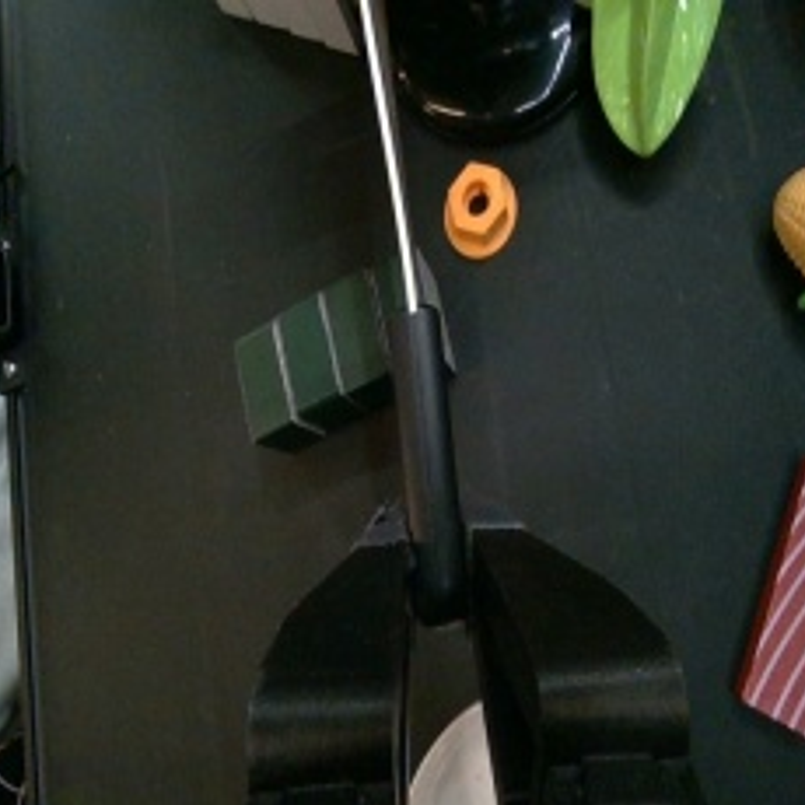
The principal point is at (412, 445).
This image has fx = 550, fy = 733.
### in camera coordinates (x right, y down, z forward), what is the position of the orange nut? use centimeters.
(3.1, -8.1, 25.0)

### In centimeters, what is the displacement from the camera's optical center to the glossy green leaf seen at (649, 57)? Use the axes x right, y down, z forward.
(8.9, -11.0, 20.5)

